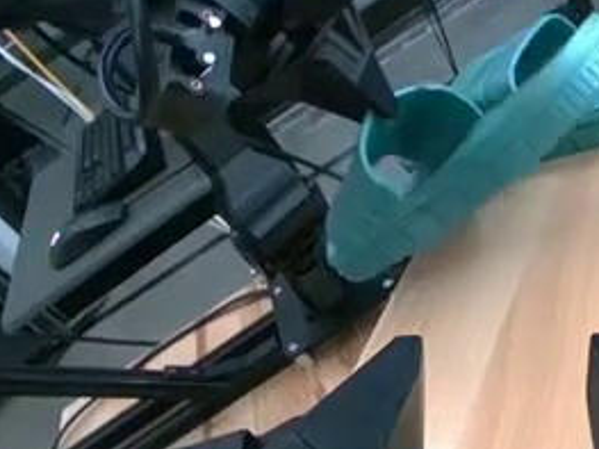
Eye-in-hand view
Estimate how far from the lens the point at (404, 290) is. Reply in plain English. 45 cm from the camera.
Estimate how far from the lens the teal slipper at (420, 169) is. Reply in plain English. 46 cm from the camera.
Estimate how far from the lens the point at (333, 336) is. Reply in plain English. 71 cm from the camera.
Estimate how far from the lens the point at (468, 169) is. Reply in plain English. 41 cm from the camera.
